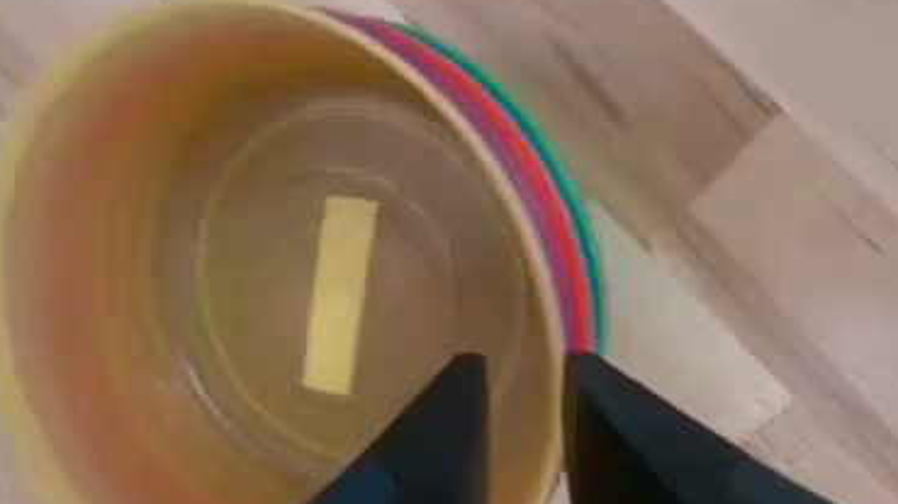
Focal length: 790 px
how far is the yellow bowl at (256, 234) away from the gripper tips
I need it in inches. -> 3.0 in.
